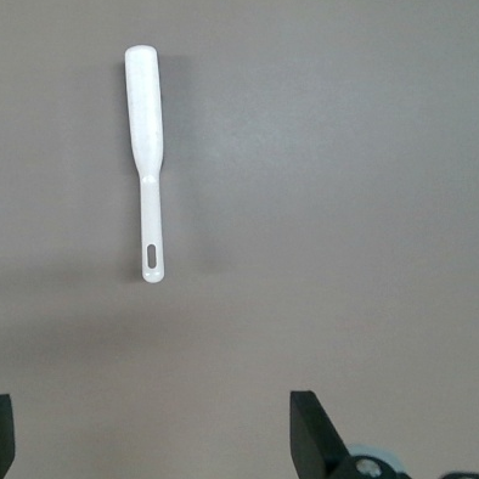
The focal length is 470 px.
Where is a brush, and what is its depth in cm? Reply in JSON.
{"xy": [145, 155], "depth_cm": 55.4}
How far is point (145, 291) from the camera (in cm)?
62.1
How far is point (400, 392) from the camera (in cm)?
63.5
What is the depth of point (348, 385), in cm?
63.4
